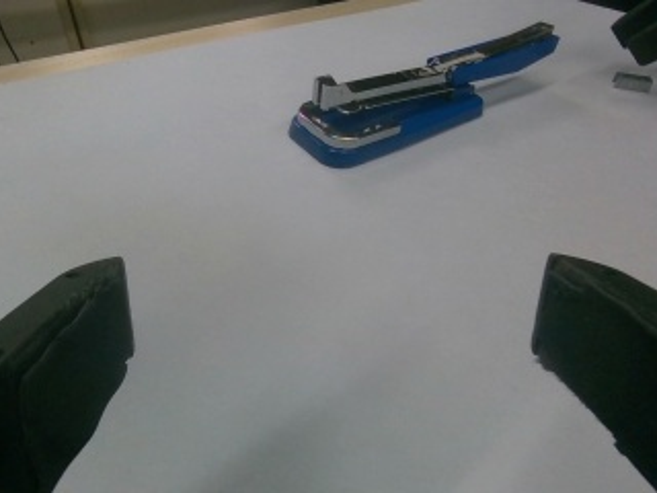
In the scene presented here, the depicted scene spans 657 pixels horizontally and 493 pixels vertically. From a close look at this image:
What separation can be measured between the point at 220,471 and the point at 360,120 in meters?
0.202

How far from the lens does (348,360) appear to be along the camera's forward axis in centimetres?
17.0

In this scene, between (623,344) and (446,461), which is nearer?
(623,344)

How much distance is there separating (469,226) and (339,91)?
10.3 centimetres

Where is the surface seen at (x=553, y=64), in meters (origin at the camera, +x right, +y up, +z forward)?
(0.190, 0.155, 0.396)

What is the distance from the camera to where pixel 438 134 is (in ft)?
0.972

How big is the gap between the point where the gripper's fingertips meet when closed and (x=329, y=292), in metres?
0.079

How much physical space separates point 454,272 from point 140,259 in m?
0.143

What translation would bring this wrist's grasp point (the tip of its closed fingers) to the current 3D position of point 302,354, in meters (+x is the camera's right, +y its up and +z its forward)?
(-0.009, -0.033, 0.056)

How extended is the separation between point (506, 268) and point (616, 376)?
0.139m

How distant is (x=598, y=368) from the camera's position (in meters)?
0.082

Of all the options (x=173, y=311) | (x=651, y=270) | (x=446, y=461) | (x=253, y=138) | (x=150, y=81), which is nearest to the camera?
(x=446, y=461)

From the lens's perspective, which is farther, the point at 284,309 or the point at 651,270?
the point at 651,270

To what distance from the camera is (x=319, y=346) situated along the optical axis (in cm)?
17.3

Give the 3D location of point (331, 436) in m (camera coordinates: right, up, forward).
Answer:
(0.001, -0.063, 0.148)

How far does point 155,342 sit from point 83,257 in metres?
0.061

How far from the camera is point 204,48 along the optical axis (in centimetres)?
37.6

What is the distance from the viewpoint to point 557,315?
0.300ft

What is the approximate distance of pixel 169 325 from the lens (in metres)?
0.172

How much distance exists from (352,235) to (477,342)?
75 mm

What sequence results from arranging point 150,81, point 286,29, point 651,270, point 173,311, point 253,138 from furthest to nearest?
point 286,29, point 150,81, point 253,138, point 651,270, point 173,311

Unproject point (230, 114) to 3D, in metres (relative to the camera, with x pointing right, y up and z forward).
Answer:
(-0.067, 0.090, 0.298)

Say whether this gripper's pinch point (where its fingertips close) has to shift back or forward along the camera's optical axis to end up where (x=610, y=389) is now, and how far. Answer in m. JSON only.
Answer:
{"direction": "back", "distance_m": 0.034}

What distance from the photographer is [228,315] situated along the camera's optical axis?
7.05 inches

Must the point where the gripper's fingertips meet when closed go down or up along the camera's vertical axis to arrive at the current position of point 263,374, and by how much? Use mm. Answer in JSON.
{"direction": "down", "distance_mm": 39}

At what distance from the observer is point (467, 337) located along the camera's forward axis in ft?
0.599

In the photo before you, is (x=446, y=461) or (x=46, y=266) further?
(x=46, y=266)
